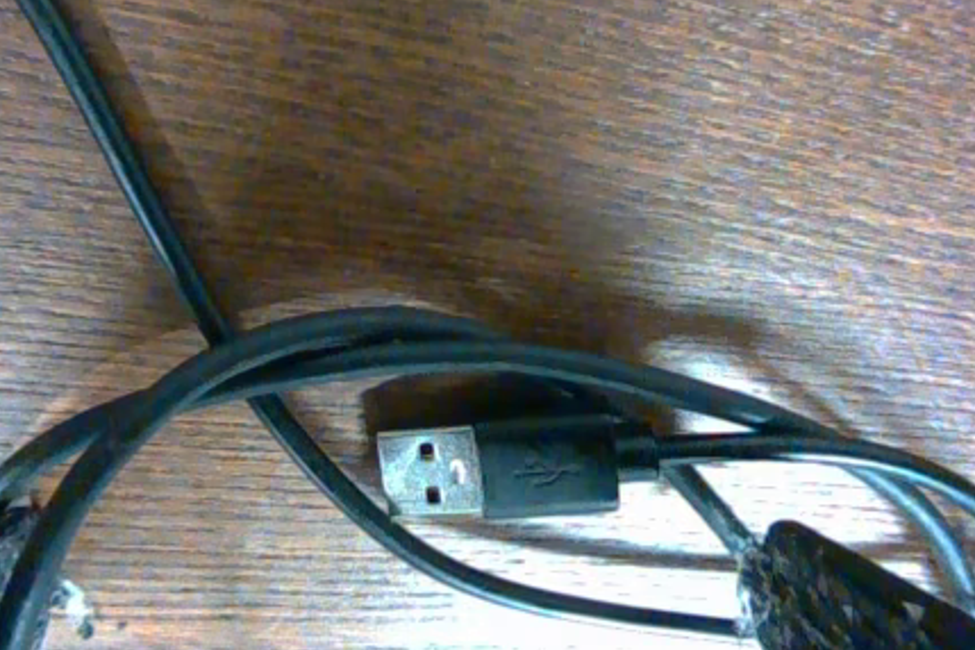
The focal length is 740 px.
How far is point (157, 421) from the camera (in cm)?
8.5
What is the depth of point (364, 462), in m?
0.100
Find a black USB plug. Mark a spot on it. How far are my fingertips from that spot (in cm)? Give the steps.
Where the fingertips would meet: at (410, 553), depth ≈ 9.5 cm
Black USB plug: at (523, 469), depth ≈ 9.5 cm
Forward = object depth - fingertip depth = 9.5 - 9.5 = 0.0 cm
Right of the fingertips ≈ 1.5 cm
Down from the fingertips ≈ -1.1 cm
Straight-line distance = √(forward² + right² + down²) = √(0.0² + 1.5² + (-1.1)²) = 1.9 cm
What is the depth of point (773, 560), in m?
0.092
